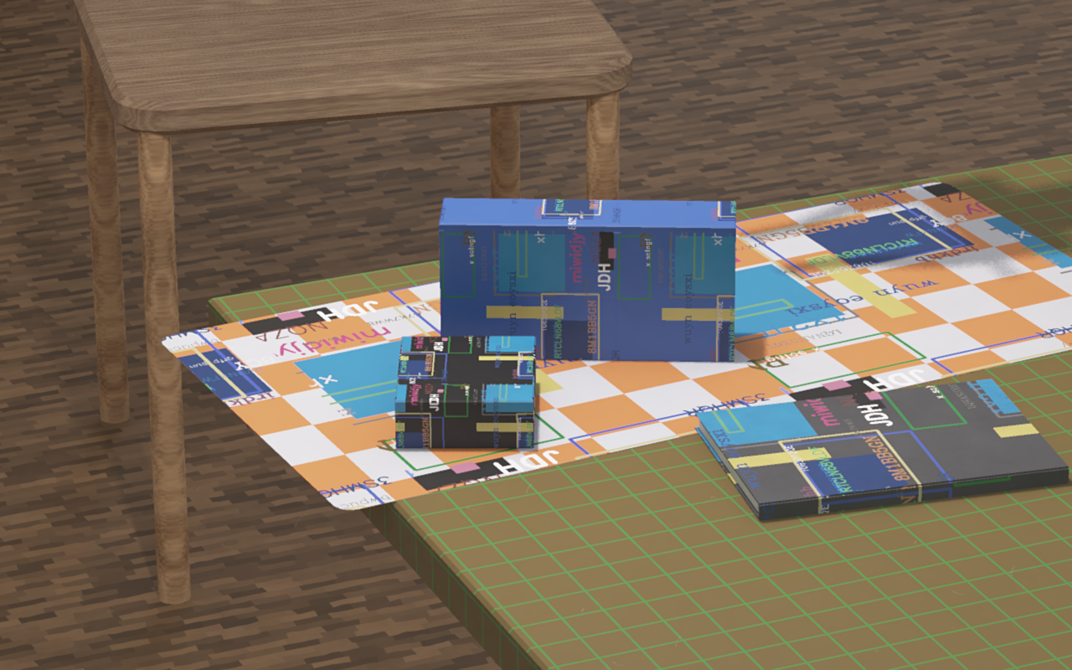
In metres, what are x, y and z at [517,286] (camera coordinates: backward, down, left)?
(-2.357, -0.028, 0.010)

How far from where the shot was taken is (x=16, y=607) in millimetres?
3532

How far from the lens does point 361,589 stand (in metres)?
3.56

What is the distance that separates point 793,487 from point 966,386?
16.6 centimetres

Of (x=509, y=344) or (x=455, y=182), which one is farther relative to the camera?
(x=455, y=182)

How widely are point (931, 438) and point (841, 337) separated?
0.17 metres

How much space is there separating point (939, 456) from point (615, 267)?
23.5cm

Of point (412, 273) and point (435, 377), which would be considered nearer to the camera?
point (435, 377)

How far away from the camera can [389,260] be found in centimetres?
423.6

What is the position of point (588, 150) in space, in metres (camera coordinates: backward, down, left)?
(-3.468, -0.156, -0.044)

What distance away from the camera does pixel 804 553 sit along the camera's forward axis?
2.15 meters

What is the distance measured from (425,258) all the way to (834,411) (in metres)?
1.98

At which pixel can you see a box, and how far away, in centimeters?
[466, 392], 226.5 centimeters

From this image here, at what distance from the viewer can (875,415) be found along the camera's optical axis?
2280mm

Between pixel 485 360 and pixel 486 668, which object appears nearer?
pixel 485 360

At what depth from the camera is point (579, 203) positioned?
2370mm

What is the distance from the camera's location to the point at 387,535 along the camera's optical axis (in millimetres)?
2225

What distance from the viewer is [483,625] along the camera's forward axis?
2106 mm
